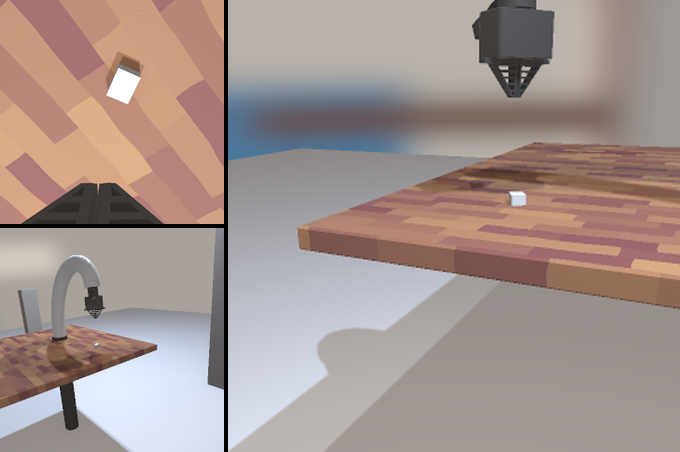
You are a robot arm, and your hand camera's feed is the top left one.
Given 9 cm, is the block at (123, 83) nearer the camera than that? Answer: No.
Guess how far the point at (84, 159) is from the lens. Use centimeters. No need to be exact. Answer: 28 cm.
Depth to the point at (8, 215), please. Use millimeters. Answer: 313 mm.
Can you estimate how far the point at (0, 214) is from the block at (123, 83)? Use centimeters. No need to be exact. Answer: 21 cm.
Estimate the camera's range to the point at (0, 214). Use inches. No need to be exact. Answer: 12 in.
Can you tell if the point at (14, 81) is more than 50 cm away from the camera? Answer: No.
